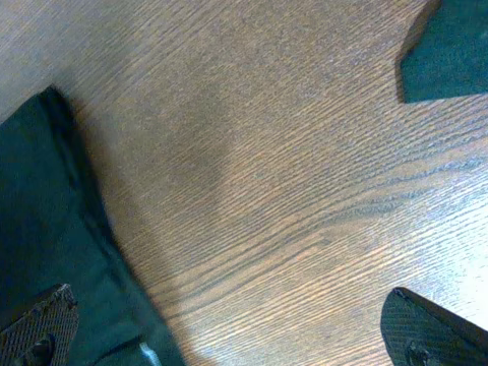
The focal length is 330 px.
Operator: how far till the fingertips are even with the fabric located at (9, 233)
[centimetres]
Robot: 18.3 cm
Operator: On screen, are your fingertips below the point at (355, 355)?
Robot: no
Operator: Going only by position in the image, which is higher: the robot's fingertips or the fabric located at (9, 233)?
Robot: the fabric located at (9, 233)
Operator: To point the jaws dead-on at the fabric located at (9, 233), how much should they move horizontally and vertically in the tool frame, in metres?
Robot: left: 0.205 m, down: 0.099 m
